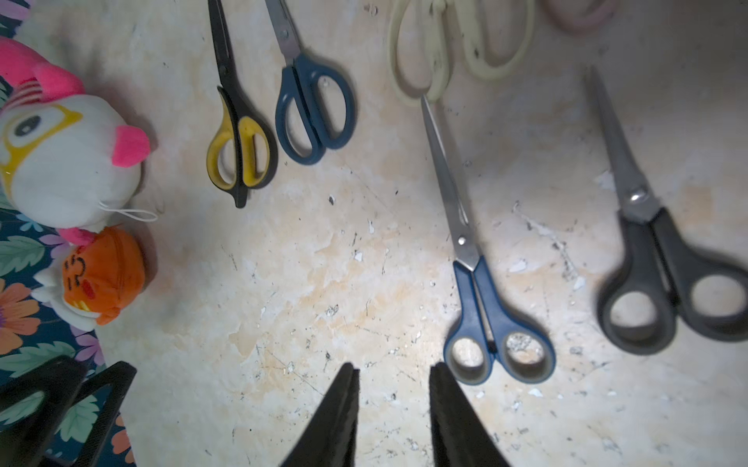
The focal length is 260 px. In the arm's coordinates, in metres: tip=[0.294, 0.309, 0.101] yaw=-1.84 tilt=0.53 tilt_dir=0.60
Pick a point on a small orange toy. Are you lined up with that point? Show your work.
Small orange toy: pixel (101, 278)
Spot straight below the gripper: (436, 291)
Error right in the image ~ -0.335 m
Error up in the image ~ -0.022 m (measured parallel to the ground, though from here the point appears above the landing spot)
Image right, in the arm's axes = (cos(yaw), sin(yaw)) = (cos(-1.84), sin(-1.84)) = (-0.266, -0.964)
Image up, in the arm's axes = (-sin(yaw), cos(yaw)) = (0.964, -0.266)
Move = error right * image right + error up * image up = -0.335 * (-0.266, -0.964) + (-0.022) * (0.964, -0.266) = (0.068, 0.329) m
New position = tip + move = (0.294, 0.309) + (0.068, 0.329) = (0.362, 0.638) m
Length of the move = sqrt(0.068**2 + 0.329**2) = 0.336 m
Lined up (within 0.02 m)? 0.336 >= 0.02, so no
